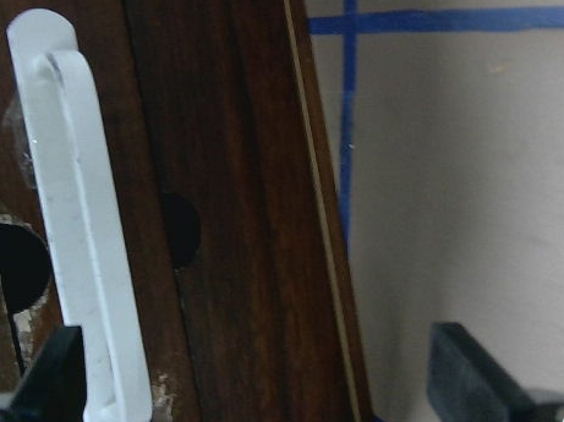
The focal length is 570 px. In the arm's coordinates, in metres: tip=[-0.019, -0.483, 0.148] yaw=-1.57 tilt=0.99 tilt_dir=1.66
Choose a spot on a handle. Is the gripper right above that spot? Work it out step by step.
Handle: at (55, 85)
Going straight down, the gripper lands at: (554, 222)
Offset right in the picture ~ -0.132 m
Offset up in the picture ~ 0.057 m
Picture right, in the arm's axes = (cos(yaw), sin(yaw)) = (cos(-1.57), sin(-1.57)) = (0.001, -1.000)
Picture up, in the arm's axes = (-sin(yaw), cos(yaw)) = (1.000, 0.001)
Move = offset right * picture right + offset up * picture up = -0.132 * (0.001, -1.000) + 0.057 * (1.000, 0.001) = (0.057, 0.132) m
New position = tip + move = (-0.019, -0.483) + (0.057, 0.132) = (0.038, -0.351) m
Length of the move = sqrt(0.057**2 + 0.132**2) = 0.144 m
Lined up (within 0.02 m)? 0.144 >= 0.02, so no
